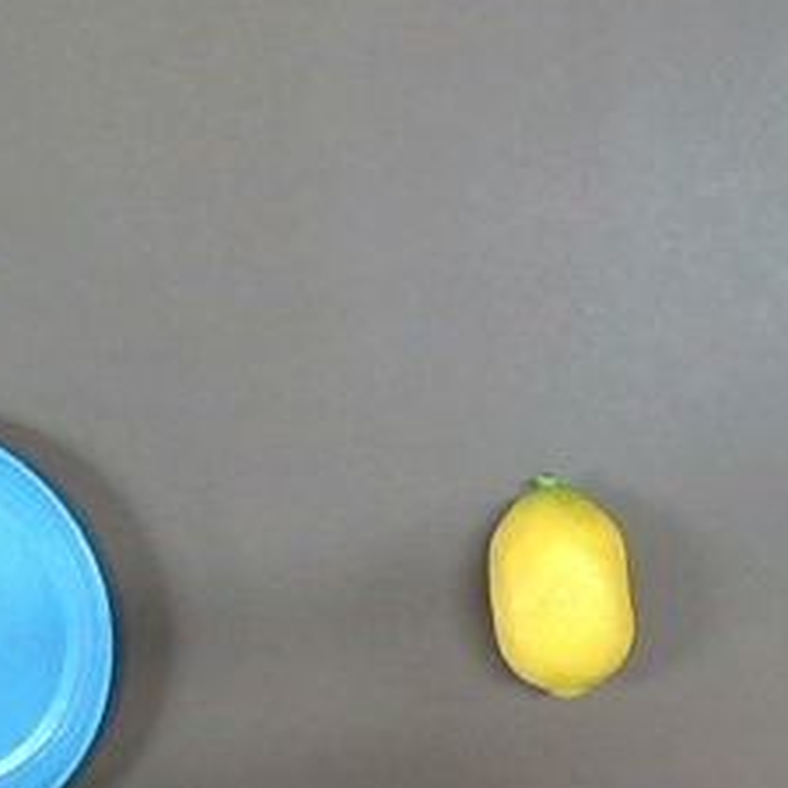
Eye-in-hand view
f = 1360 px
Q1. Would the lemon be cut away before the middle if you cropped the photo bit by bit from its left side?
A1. No.

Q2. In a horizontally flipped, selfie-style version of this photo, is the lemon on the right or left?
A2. Left.

